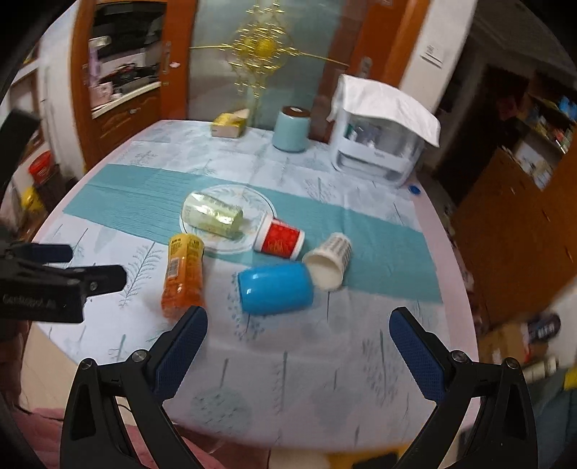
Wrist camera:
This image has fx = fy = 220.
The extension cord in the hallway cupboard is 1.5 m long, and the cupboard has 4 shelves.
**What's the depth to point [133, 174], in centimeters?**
Around 47.9 cm.

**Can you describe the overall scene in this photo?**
A black gripper reaches over a table covered with a patterned cloth, on which several small containers and packages are scattered. A white appliance with a cloth draped over it stands at the far end. Behind the table are wooden-framed doors with frosted glass and a gold-coloured ornament.

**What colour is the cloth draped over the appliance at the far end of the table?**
The cloth is white.

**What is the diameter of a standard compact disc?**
A standard compact disc is 12 centimetres in diameter.

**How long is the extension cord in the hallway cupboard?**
1.5 m

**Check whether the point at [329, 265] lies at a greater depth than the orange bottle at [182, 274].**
Yes.

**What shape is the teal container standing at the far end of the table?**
It is roughly cylindrical.

